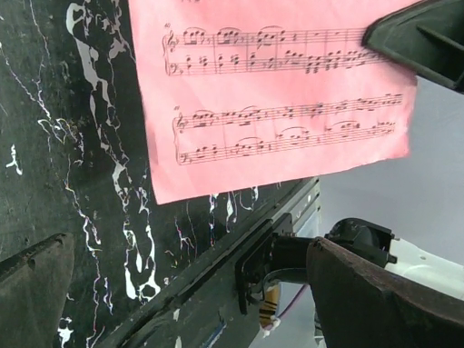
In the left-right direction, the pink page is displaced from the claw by 5.6 cm right.
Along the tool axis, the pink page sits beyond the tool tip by 12.8 cm.
